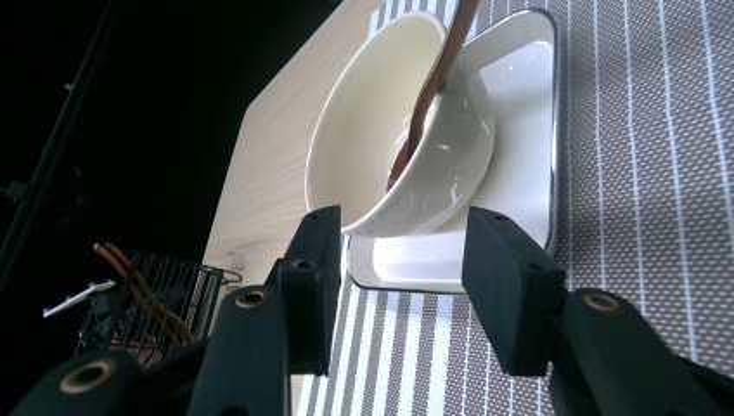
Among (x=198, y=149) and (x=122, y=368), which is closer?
(x=122, y=368)

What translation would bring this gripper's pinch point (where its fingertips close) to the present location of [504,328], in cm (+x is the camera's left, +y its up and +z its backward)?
(-2.0, -1.7, 3.4)

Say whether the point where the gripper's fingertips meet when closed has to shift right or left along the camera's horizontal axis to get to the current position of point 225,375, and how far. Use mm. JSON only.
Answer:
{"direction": "left", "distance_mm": 28}

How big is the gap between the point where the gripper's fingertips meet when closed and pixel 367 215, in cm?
5.4

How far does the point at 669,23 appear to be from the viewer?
153mm

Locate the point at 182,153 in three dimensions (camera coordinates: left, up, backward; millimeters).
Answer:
(608, 185, -1245)

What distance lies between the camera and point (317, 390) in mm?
282

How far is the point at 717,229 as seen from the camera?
0.400ft

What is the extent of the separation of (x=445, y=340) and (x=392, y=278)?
0.189 ft

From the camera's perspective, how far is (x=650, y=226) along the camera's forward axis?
0.137m

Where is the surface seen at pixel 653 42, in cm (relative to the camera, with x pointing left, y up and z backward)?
(-12.1, 7.0, -15.6)

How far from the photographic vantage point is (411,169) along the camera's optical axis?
6.01 inches

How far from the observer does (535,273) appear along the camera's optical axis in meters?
0.069

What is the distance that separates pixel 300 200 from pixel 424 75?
235 mm

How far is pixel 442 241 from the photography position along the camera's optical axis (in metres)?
0.219

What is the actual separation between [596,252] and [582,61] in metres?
0.095

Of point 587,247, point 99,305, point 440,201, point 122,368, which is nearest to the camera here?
point 122,368

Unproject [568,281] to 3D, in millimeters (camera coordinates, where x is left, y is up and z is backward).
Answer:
(-84, -30, -155)

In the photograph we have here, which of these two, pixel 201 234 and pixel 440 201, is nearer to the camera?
pixel 440 201

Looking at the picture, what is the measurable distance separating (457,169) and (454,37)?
61mm

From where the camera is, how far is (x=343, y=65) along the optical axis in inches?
17.10

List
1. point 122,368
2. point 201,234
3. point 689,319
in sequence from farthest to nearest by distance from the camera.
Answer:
point 201,234
point 689,319
point 122,368

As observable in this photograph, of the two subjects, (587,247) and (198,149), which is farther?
(198,149)

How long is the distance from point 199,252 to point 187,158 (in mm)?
316

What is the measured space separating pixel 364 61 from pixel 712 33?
16.1cm

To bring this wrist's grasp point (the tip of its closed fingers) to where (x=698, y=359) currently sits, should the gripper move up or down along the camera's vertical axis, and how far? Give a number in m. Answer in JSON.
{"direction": "down", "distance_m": 0.039}

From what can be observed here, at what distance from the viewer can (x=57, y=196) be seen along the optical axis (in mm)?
1055
